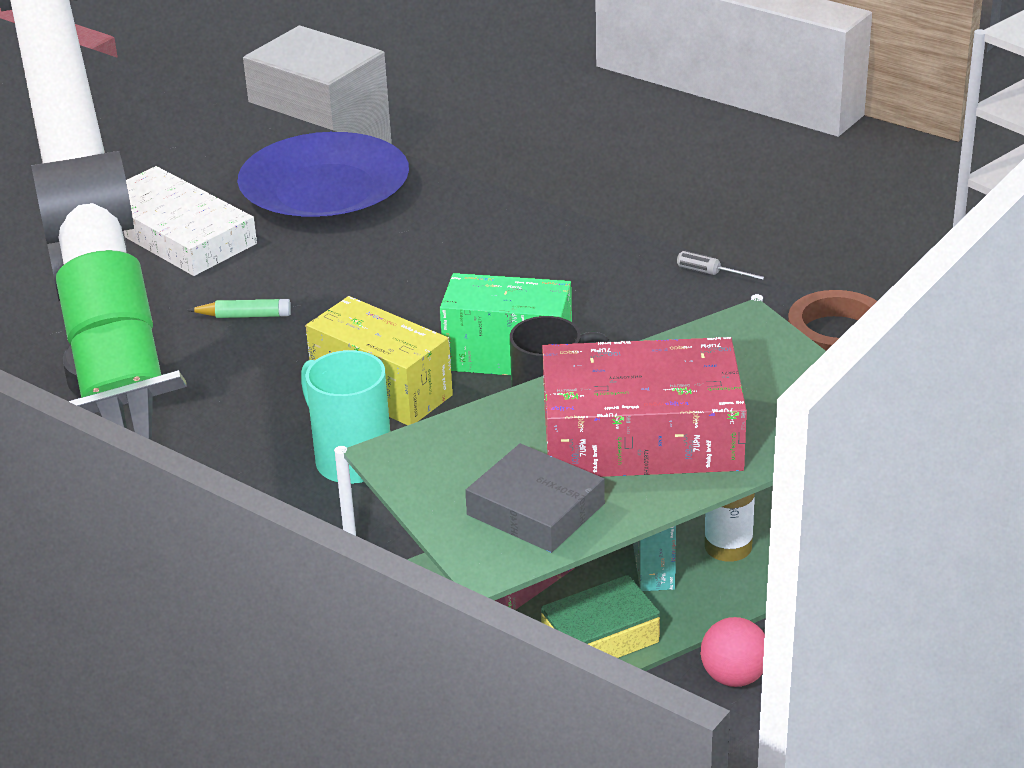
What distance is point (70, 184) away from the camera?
5.389 ft

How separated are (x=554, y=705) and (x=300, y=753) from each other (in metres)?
0.298

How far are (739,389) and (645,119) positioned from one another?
9.172ft

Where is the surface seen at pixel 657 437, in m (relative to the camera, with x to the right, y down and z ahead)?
(0.118, 0.043, 1.599)

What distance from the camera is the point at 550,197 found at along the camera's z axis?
4076 mm

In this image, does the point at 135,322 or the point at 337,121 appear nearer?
the point at 135,322

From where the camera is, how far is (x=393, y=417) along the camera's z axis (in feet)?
6.396

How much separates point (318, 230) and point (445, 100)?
2243 mm

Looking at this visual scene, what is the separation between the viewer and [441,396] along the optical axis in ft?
6.445

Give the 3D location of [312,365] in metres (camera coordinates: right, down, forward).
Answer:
(-0.188, -0.017, 1.853)

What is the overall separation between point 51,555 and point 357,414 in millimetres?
370

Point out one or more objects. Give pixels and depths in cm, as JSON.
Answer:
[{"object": "box", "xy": [645, 406], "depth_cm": 159.3}]

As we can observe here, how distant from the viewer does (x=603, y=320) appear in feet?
6.830

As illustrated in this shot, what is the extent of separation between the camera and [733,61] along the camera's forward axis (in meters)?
4.307

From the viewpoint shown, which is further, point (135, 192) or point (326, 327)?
point (135, 192)

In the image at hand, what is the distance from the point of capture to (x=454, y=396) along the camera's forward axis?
6.494 feet

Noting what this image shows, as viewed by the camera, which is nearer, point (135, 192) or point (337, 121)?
point (135, 192)

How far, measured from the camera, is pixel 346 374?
6.180 feet
